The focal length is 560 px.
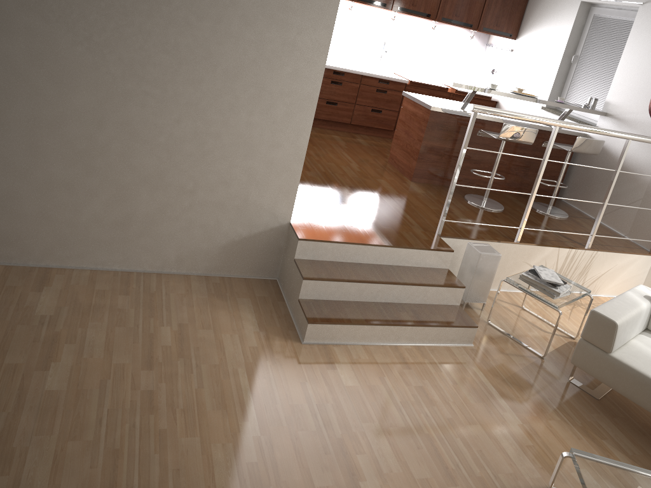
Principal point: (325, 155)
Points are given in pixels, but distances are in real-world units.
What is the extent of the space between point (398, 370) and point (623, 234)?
331cm

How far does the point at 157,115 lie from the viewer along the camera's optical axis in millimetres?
3421

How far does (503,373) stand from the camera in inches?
139

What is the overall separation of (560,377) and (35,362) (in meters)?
3.11

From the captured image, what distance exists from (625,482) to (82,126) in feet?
10.9

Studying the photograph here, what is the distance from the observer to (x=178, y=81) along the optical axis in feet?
11.1

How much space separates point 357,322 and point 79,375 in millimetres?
1574

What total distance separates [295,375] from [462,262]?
1778mm

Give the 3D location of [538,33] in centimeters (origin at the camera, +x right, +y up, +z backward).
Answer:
(267, 152, -697)

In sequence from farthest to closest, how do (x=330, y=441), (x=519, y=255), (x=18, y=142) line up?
(x=519, y=255) → (x=18, y=142) → (x=330, y=441)

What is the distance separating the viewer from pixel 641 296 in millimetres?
3716

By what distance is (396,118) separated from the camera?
7.23m

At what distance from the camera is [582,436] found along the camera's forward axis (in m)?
3.11

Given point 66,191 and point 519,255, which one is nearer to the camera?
point 66,191

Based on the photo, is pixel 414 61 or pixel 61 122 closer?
pixel 61 122

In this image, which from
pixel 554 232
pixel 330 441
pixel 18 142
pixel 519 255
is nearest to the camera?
pixel 330 441

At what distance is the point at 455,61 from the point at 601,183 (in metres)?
2.88

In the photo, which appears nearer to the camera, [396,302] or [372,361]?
[372,361]

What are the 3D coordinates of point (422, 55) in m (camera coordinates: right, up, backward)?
(1.35, 1.38, -7.74)

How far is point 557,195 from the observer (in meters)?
6.21

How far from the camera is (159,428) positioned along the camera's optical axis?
2.50 metres

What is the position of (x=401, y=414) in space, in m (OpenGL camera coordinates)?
(0.40, -1.38, -2.95)

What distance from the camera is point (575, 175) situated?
6.12 metres
